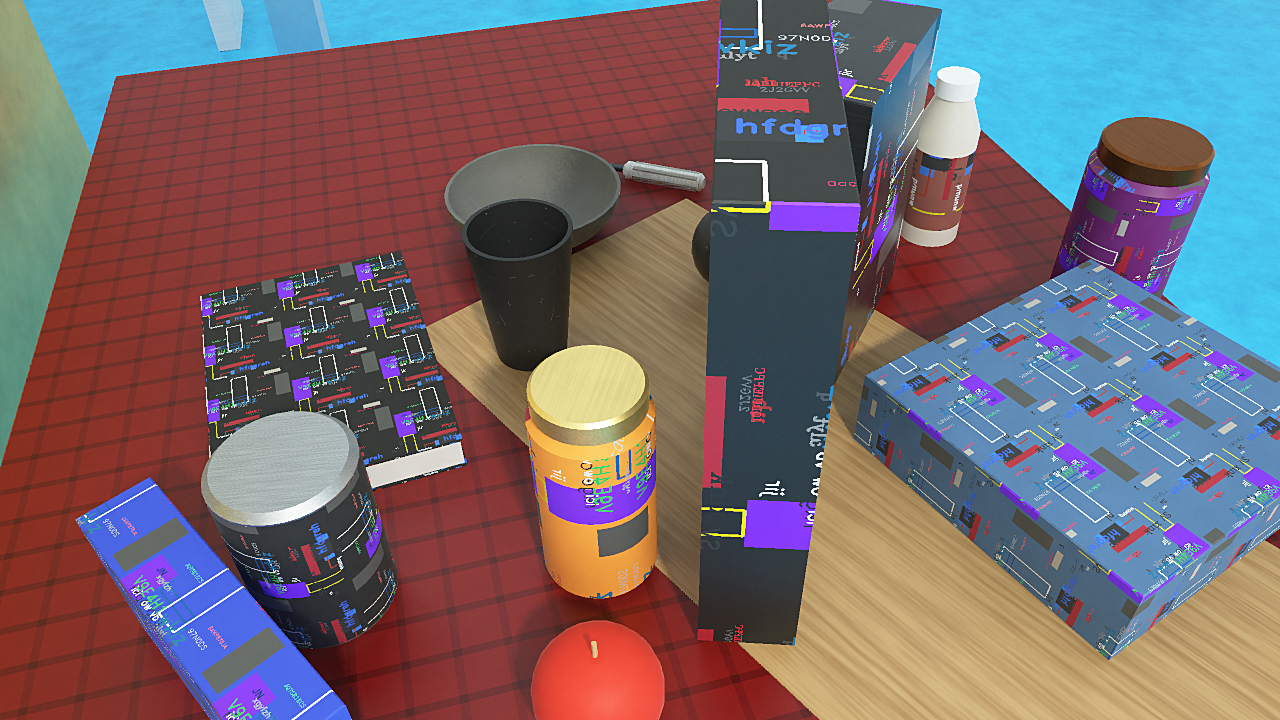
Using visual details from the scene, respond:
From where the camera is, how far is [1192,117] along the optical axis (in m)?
2.434

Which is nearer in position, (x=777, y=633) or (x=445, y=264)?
(x=777, y=633)

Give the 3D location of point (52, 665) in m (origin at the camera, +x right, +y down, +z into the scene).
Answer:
(-0.308, 0.160, 0.514)

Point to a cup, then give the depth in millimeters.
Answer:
(524, 283), 616 millimeters

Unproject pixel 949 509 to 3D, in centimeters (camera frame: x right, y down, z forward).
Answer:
(17.9, 8.6, 56.6)

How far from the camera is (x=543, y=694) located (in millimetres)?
445

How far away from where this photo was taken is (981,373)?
1.915 feet

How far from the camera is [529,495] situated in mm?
594

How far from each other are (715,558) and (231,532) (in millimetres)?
227

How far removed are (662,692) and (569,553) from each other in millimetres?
89

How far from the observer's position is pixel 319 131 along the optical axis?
0.941m

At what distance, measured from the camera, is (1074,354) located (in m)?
0.595

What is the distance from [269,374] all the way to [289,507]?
224 mm

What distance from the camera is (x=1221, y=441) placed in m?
0.539

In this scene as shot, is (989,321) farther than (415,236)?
No

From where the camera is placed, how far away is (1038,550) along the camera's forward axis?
0.515 metres

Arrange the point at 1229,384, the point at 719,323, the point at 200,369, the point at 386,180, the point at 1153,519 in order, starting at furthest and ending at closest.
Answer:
the point at 386,180, the point at 200,369, the point at 1229,384, the point at 1153,519, the point at 719,323

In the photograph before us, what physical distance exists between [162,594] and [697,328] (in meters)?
0.393
